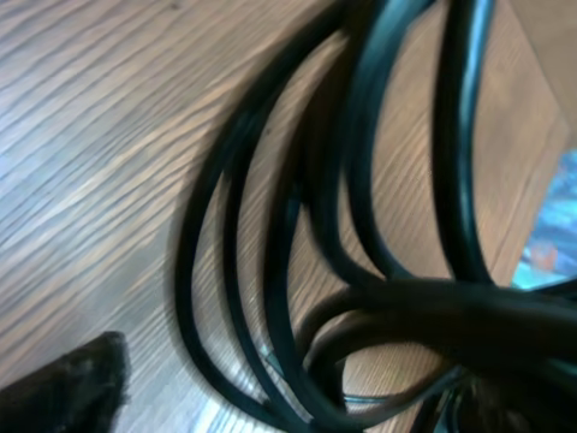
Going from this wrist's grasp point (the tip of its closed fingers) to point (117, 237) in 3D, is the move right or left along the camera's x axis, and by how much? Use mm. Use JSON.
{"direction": "left", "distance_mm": 115}

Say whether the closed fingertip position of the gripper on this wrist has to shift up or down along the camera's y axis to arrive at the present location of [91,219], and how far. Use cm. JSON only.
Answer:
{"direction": "up", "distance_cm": 3.2}

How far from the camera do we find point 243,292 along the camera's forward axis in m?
0.304

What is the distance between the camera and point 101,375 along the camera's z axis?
0.287 feet

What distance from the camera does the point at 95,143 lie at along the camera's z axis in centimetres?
25.9

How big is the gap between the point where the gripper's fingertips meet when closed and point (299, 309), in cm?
23.9

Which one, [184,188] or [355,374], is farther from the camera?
[355,374]

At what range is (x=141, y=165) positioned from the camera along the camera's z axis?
0.896 ft

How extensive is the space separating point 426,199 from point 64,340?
35.9 cm

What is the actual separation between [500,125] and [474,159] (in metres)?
0.092

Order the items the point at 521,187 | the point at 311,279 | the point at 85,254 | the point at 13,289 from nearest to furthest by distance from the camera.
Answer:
the point at 13,289 → the point at 85,254 → the point at 311,279 → the point at 521,187

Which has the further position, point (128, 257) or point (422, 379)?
point (422, 379)

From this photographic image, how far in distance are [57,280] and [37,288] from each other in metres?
0.010

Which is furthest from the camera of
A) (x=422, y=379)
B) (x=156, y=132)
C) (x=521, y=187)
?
(x=521, y=187)

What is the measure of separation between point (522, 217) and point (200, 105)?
0.480m

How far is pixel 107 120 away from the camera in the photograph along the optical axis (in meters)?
0.264

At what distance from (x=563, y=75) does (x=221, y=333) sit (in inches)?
26.99

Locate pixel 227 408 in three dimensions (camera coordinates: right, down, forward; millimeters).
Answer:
(-44, 141, 288)

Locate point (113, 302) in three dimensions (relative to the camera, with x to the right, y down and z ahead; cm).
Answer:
(-11.2, 5.5, 25.5)

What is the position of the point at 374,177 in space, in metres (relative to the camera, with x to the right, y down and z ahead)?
(0.087, -0.039, 0.390)

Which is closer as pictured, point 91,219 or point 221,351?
point 91,219

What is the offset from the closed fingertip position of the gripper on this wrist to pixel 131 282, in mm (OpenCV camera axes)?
(-107, 9, 167)

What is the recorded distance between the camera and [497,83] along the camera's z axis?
543mm

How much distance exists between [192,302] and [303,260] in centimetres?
10.0

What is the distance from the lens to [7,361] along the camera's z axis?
0.224 m

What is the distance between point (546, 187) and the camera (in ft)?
1.952

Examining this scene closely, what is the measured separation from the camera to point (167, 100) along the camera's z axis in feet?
0.942
